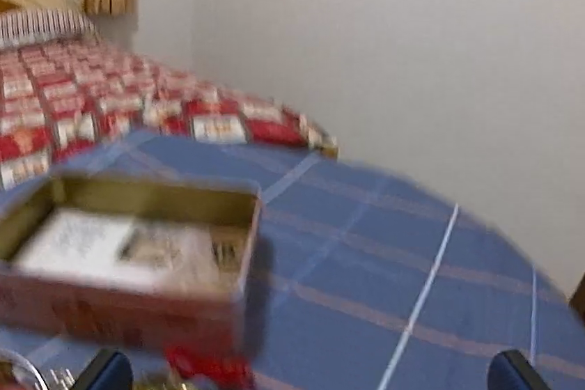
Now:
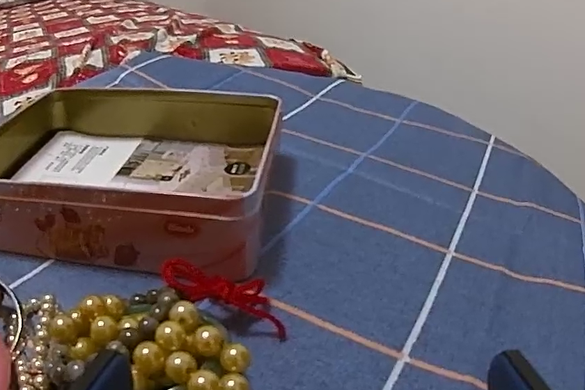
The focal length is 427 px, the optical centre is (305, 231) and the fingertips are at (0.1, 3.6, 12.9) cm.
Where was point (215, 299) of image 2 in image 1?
[209, 375]
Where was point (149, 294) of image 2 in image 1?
[157, 375]
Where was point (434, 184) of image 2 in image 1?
[399, 263]
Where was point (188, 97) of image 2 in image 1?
[177, 183]
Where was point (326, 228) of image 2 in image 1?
[301, 307]
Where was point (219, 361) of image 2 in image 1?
out of view
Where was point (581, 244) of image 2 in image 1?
[530, 314]
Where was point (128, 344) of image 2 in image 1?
out of view
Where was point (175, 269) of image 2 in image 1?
[177, 353]
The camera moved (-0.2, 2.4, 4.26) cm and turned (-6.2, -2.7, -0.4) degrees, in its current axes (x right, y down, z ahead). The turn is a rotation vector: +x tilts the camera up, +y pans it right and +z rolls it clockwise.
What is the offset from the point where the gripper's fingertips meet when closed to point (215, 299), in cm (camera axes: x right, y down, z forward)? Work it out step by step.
Match in image 1: (209, 375)
Lens distortion: too large to triangulate
Estimated depth: about 20.2 cm
Right of the camera: about -4.4 cm
Down from the camera: about 3.3 cm
From the fingertips = (right, down, depth) - fingertips = (-4.4, 3.3, 20.2) - (0.1, 3.6, 12.9) = (-4.5, -0.3, 7.3) cm
Would the fingertips close on that exact spot? no
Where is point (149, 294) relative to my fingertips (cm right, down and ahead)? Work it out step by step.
Match in image 1: (157, 375)
Lens distortion: too large to triangulate
Estimated depth: about 16.7 cm
Right of the camera: about -6.5 cm
Down from the camera: about 2.6 cm
From the fingertips = (right, down, depth) - fingertips = (-6.5, 2.6, 16.7) - (0.1, 3.6, 12.9) = (-6.6, -1.0, 3.8) cm
Would the fingertips close on that exact spot? no
